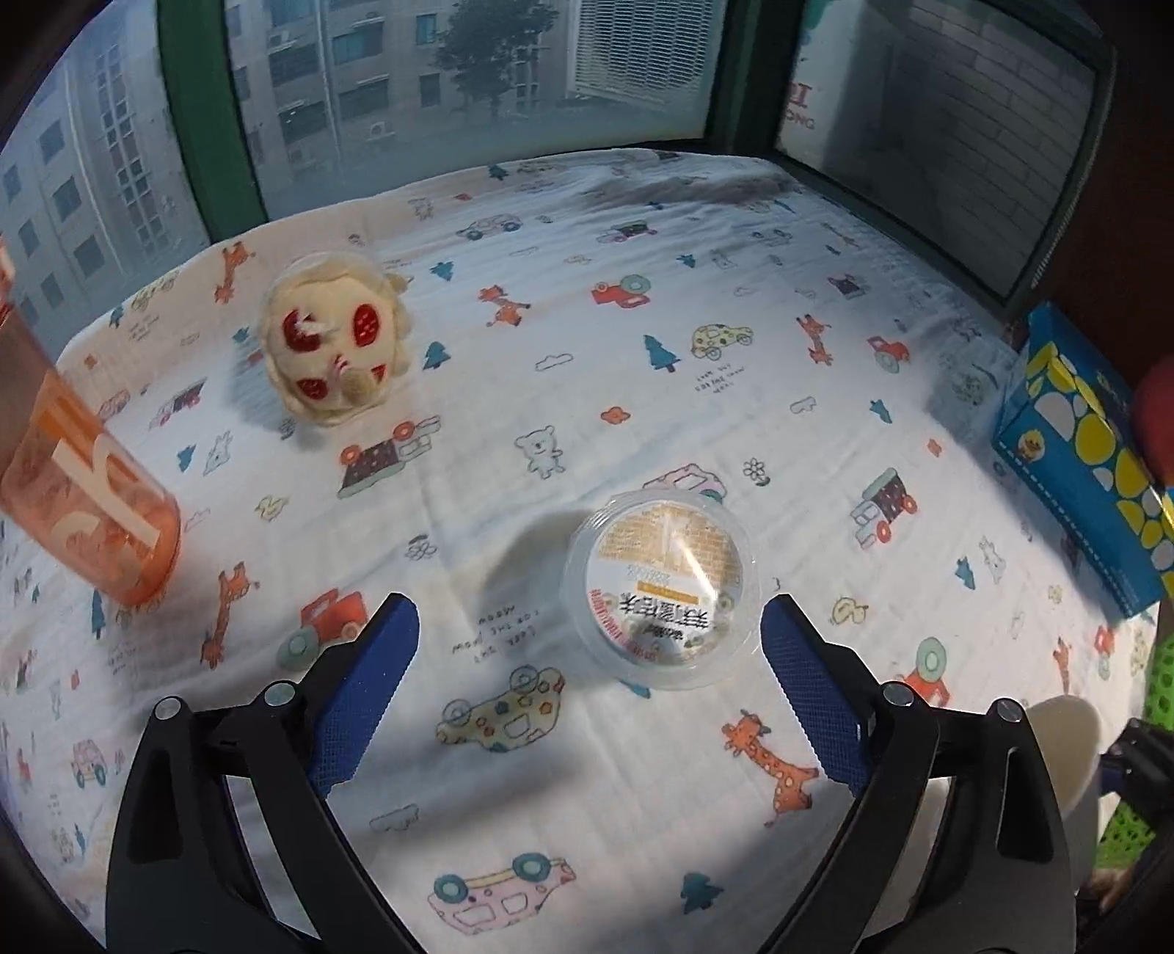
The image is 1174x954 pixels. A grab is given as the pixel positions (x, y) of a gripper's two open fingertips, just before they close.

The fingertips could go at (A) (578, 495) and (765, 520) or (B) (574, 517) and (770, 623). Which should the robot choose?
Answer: B

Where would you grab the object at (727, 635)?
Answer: [[557, 536], [760, 654]]

